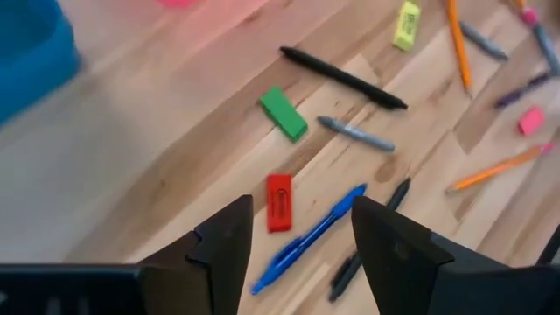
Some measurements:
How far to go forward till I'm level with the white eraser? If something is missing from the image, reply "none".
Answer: none
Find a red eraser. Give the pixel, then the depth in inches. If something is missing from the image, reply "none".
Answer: 278,201, 9.7 inches
